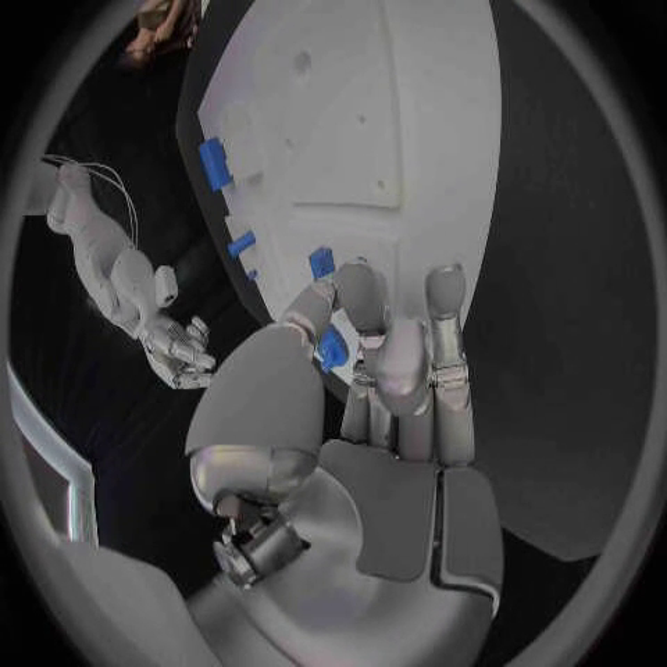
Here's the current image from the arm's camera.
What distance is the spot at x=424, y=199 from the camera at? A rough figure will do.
Its depth is about 9 cm.
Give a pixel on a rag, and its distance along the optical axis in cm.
I'd need a view that shows the rag, and this one doesn't.
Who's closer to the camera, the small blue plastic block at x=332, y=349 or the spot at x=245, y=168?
That would be the spot at x=245, y=168.
